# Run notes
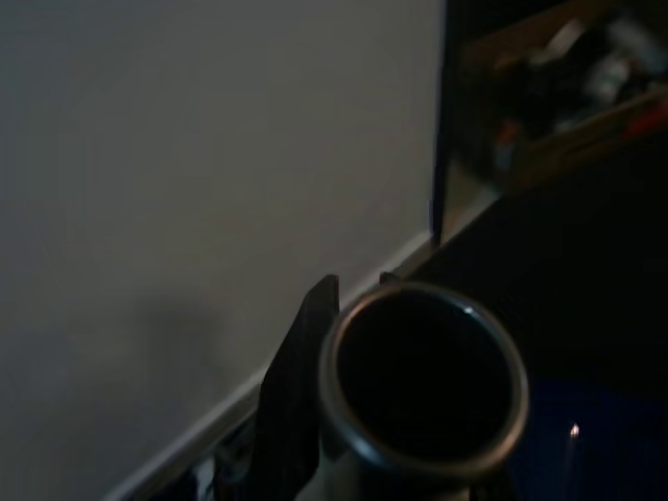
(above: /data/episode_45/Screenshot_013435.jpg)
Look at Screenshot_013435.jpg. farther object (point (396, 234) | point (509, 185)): Point (509, 185)
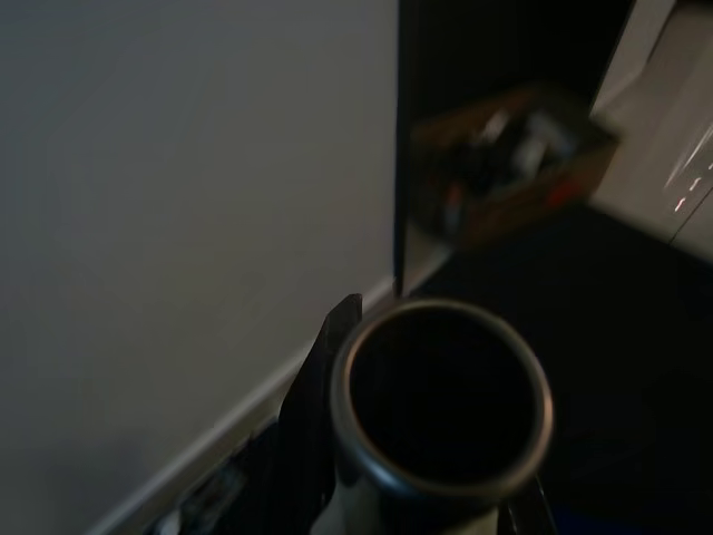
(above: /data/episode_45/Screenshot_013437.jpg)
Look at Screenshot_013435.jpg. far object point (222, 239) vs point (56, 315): Point (222, 239)
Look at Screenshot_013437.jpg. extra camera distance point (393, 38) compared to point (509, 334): 37.2 centimetres
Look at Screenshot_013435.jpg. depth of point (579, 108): 67.1 centimetres
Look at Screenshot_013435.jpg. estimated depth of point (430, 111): 41.3 centimetres
